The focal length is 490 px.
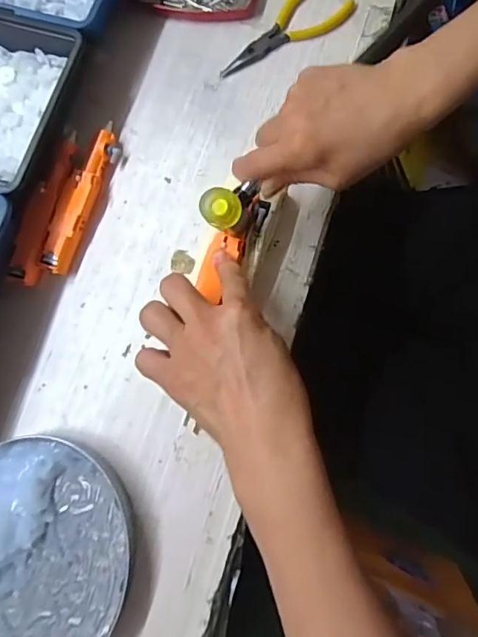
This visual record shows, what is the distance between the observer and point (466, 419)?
0.392 metres

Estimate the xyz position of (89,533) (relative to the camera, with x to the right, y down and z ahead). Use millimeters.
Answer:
(-99, 137, 388)

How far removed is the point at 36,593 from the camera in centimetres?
39.5

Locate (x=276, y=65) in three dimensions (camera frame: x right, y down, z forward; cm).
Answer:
(3.2, -21.6, 38.3)

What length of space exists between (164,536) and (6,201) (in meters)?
0.256

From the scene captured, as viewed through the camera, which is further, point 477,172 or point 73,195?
point 477,172

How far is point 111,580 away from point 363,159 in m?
0.320

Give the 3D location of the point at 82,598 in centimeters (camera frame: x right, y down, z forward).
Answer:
(-10.1, 17.4, 38.8)

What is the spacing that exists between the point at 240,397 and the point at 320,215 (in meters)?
0.160

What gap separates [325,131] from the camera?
266mm

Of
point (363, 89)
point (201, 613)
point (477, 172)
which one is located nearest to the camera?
point (363, 89)

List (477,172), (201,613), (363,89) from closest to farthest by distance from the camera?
(363,89) < (201,613) < (477,172)

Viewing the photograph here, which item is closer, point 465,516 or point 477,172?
point 465,516

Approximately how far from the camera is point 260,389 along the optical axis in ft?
0.898

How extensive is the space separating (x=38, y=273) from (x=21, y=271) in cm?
1.2

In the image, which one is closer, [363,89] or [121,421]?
[363,89]

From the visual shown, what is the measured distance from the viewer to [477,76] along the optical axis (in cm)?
25.3

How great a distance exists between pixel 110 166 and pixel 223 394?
230 millimetres

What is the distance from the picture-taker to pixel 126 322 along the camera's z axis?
397 millimetres

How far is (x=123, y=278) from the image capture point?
1.314 feet

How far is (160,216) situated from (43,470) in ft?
0.643

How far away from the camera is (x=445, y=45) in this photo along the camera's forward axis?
0.258m

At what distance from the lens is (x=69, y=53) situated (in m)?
0.374
